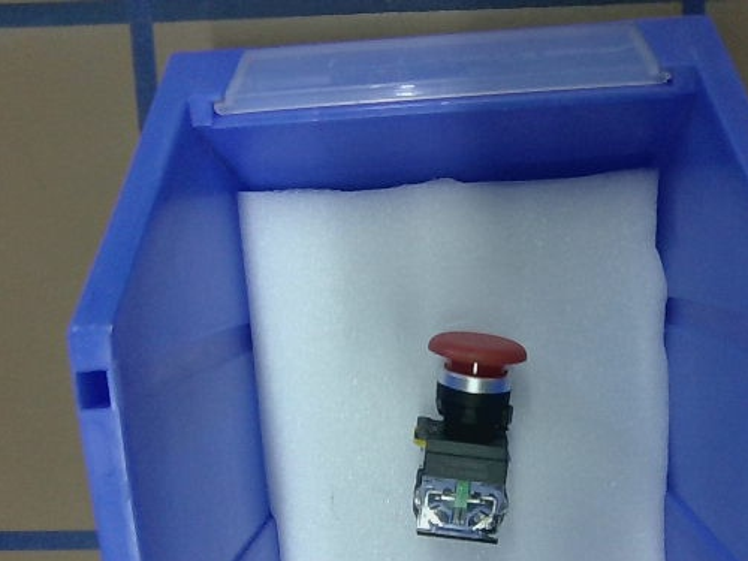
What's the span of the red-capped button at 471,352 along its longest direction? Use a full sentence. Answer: In the real world, the longest dimension of the red-capped button at 471,352 is about 3.7 cm.
